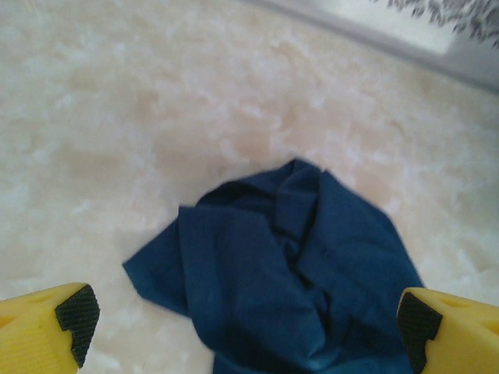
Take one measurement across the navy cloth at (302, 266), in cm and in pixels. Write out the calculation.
Real span ≈ 21.4 cm
Edges: (125, 266), (413, 266)
Span in the image = 413 − 125 = 288 px
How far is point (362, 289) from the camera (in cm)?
22.9
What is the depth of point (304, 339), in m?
0.177
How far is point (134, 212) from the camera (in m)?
0.252
